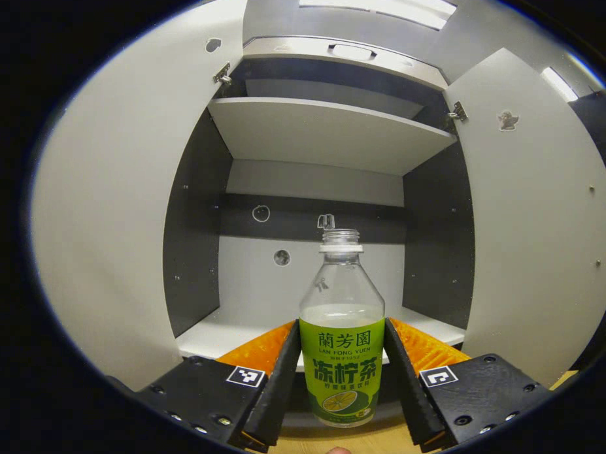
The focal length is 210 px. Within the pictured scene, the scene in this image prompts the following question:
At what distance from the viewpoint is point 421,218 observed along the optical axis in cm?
42.0

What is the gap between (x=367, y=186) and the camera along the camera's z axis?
19.60 inches

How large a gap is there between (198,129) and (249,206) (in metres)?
0.246

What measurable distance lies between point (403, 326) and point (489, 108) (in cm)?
37.8

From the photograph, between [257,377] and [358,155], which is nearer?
[257,377]

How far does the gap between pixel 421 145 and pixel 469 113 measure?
0.134m

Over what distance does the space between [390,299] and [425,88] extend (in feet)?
1.943

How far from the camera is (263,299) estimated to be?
455mm

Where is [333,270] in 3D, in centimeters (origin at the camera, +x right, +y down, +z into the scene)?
(1.8, 3.0, 12.4)

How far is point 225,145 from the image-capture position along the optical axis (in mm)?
420

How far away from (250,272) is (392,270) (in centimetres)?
34.7

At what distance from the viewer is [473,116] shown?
0.221 m

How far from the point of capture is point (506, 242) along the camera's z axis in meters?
0.178

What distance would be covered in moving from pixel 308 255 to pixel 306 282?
0.072 m

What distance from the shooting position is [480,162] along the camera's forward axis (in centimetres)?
22.8

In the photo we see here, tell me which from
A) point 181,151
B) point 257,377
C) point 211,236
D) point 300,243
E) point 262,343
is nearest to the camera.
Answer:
point 257,377

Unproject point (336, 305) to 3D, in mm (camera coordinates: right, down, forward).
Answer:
(18, 51, 111)

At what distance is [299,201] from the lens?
485mm

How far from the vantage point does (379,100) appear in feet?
1.266

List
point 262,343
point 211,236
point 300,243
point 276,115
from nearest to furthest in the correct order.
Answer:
1. point 262,343
2. point 276,115
3. point 211,236
4. point 300,243

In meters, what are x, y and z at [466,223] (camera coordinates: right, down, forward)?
(0.270, -0.008, 0.271)
